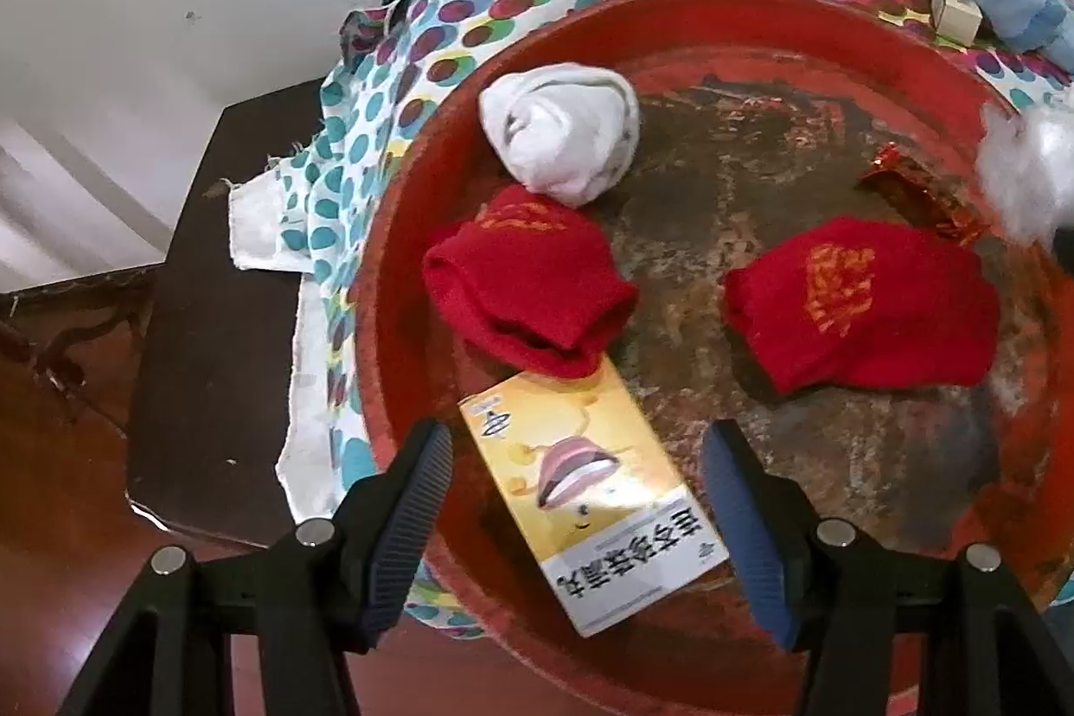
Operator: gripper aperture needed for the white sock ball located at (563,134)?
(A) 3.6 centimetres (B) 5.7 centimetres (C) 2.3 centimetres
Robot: B
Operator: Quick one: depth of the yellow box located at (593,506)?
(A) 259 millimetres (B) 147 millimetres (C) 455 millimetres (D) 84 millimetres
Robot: B
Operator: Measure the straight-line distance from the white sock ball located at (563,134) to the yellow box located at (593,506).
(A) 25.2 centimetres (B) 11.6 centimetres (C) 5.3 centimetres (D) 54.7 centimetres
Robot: B
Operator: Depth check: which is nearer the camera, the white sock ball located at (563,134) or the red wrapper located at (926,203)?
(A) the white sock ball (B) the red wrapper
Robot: A
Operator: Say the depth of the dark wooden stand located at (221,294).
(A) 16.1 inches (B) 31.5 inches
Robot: A
